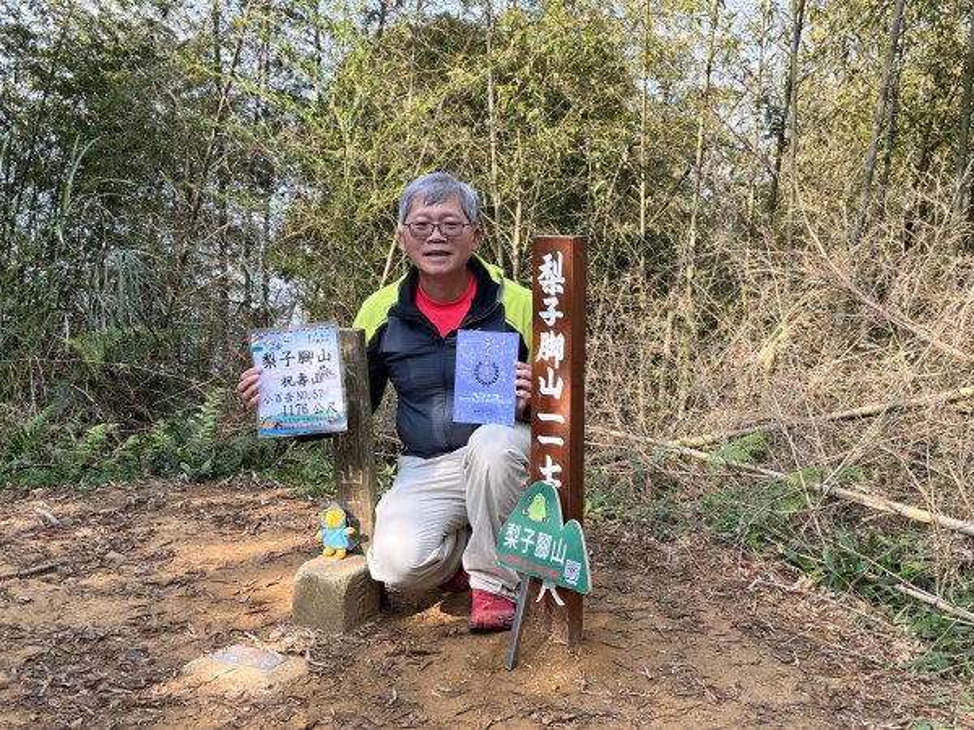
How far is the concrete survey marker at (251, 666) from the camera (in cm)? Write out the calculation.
Edges: (181, 669), (308, 668)
True size across the line of sight ≈ 36.8 cm
Size in pixels = √((308 - 181)² + (669 - 668)²) = 127 px
Focal length ≈ 750 px
Distance = focal length · true size / size in pixels = 750 · 36.8 / 127 = 217.3 cm
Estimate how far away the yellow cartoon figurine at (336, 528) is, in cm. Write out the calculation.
Edges: (336, 504), (336, 558)
True size across the line of sight ≈ 18.7 cm
Size in pixels = 558 - 504 = 54 px
Distance = focal length · true size / size in pixels = 750 · 18.7 / 54 = 259.7 cm
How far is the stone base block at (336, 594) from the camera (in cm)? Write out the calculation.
Edges: (291, 594), (381, 594)
True size across the line of sight ≈ 29.1 cm
Size in pixels = 381 - 291 = 90 px
Distance = focal length · true size / size in pixels = 750 · 29.1 / 90 = 242.5 cm
